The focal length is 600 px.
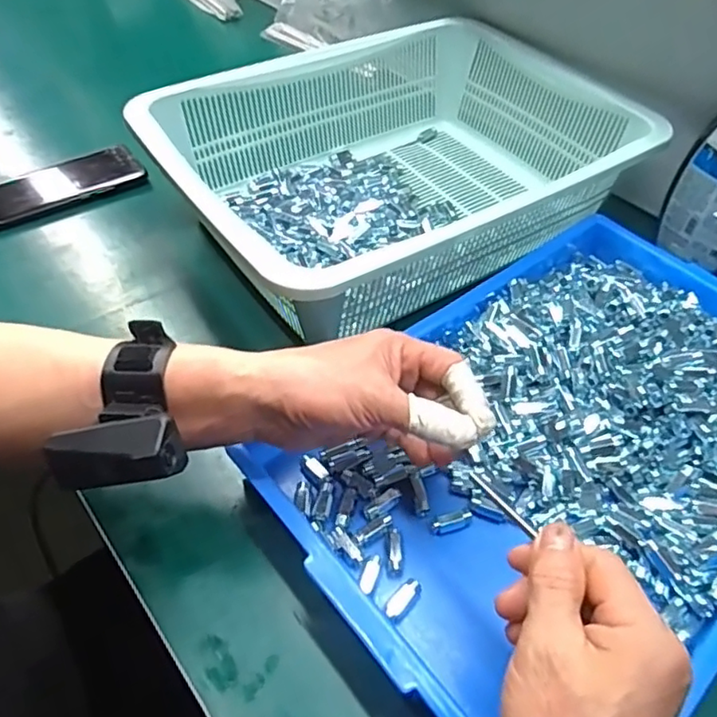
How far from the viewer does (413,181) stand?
2.209ft

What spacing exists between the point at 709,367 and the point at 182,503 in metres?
0.40

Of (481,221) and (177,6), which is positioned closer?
(481,221)

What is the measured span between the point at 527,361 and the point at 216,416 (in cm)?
24.2

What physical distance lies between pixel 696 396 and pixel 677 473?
0.192 ft

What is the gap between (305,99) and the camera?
0.64 metres

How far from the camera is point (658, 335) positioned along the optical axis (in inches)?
18.09

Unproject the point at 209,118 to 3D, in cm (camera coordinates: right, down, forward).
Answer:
(-14.8, -24.1, 60.0)

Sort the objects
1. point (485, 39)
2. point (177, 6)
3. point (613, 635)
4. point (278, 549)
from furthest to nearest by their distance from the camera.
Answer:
point (177, 6)
point (485, 39)
point (278, 549)
point (613, 635)

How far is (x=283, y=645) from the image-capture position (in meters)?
0.37

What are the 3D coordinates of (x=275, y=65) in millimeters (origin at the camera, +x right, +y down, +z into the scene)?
(-85, -300, 611)

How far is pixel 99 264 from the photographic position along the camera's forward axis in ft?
1.90

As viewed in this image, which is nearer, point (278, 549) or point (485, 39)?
point (278, 549)

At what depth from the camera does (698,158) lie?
53.7 centimetres

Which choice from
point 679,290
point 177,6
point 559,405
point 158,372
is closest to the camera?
point 158,372

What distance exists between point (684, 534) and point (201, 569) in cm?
31.6

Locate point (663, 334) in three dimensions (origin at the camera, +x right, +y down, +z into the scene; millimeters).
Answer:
(235, -19, 458)

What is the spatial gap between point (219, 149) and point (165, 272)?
0.475ft

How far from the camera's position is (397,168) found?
2.242 feet

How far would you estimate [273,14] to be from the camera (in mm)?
951

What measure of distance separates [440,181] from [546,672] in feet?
1.80

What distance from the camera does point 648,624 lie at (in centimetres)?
25.1

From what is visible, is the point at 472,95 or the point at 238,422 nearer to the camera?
the point at 238,422
